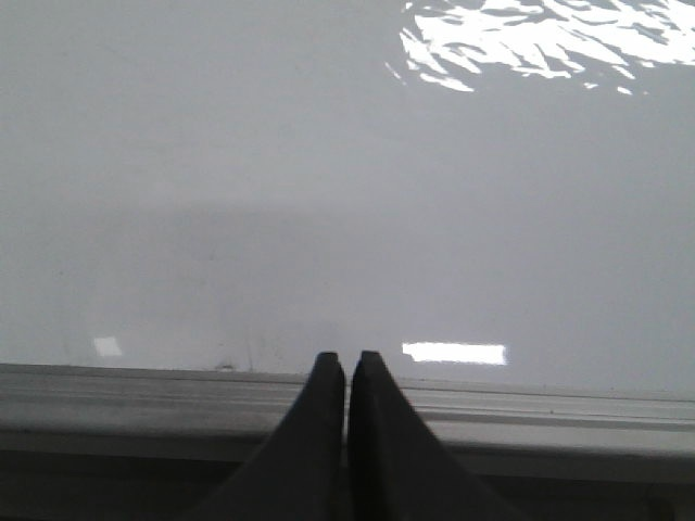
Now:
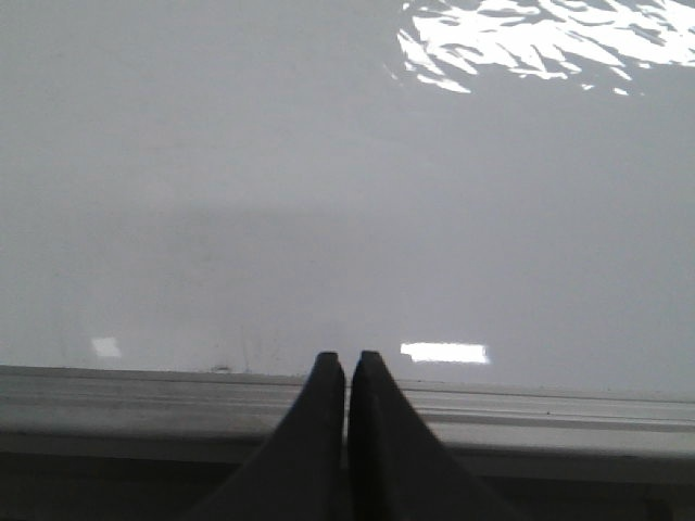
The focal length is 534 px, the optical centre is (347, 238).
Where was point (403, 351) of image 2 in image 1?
[404, 350]
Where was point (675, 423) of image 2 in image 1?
[679, 423]
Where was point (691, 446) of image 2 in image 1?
[694, 445]
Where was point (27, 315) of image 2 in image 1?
[31, 313]
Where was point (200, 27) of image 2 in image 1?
[202, 25]
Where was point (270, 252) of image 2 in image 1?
[273, 251]
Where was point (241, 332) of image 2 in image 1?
[244, 331]
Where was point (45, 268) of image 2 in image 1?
[48, 267]
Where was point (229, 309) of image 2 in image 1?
[232, 308]
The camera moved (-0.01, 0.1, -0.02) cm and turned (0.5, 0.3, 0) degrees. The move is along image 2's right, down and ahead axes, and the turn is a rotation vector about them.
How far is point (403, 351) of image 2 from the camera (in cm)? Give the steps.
Match in image 1: (404, 350)
Lens distortion: small
With the camera's turn undone = (404, 350) rotated by (-0.5, -0.3, 0) degrees = (401, 355)
Disparity in y = 355 - 351 = 4 px, too small to triangulate
Depth by eye ≈ 16.7 cm
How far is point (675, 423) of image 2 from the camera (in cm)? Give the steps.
Match in image 1: (679, 423)
Lens distortion: small
With the camera's turn undone = (679, 423) rotated by (-0.5, -0.3, 0) degrees = (676, 428)
Disparity in y = 428 - 423 = 5 px, too small to triangulate
Depth by eye ≈ 16.0 cm
